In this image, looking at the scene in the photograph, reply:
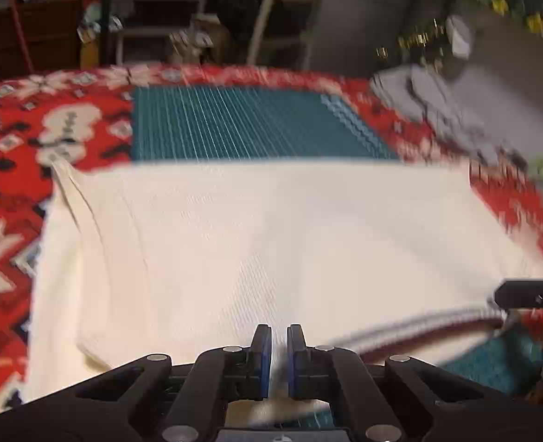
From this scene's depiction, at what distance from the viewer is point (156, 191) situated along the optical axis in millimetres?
235

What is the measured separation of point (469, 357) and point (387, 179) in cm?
17.7

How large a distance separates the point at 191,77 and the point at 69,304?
37.4 cm

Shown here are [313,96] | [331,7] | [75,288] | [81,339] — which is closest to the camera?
[81,339]

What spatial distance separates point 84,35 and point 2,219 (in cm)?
151.0

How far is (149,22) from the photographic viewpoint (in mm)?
1505

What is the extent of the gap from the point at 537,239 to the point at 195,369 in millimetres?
448

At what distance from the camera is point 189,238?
211 millimetres

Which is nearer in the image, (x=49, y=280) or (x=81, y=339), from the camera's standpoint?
(x=81, y=339)

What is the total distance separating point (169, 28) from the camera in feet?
5.081

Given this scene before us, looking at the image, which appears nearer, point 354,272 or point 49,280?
point 49,280

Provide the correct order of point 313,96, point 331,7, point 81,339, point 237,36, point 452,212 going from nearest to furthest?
point 81,339
point 452,212
point 313,96
point 237,36
point 331,7

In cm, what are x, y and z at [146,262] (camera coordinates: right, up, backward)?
(-7.3, -2.3, -19.1)

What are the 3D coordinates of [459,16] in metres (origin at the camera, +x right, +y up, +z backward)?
(0.803, 0.920, -1.156)

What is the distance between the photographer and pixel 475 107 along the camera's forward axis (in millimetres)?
1283

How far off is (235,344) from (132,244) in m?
0.087

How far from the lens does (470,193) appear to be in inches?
13.00

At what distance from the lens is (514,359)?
0.205 m

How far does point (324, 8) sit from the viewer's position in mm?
1383

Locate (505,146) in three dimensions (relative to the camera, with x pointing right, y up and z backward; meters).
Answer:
(0.939, 0.324, -1.146)

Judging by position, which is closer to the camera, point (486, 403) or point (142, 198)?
point (486, 403)

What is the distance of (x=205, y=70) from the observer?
0.477 meters

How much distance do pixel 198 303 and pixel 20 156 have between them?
0.240 m
